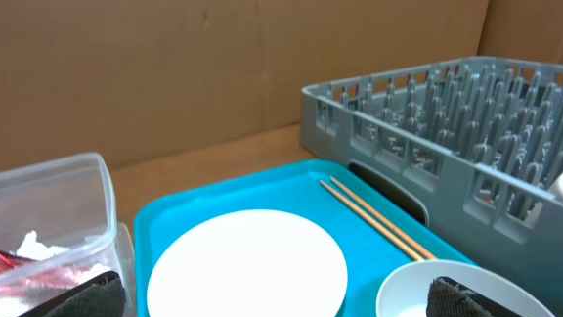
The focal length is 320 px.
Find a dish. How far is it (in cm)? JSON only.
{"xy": [249, 278], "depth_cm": 31.6}
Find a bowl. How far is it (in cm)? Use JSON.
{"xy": [404, 292], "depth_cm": 26.7}
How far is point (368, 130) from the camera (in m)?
0.430
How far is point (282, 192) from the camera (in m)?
0.457
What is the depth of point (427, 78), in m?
0.682
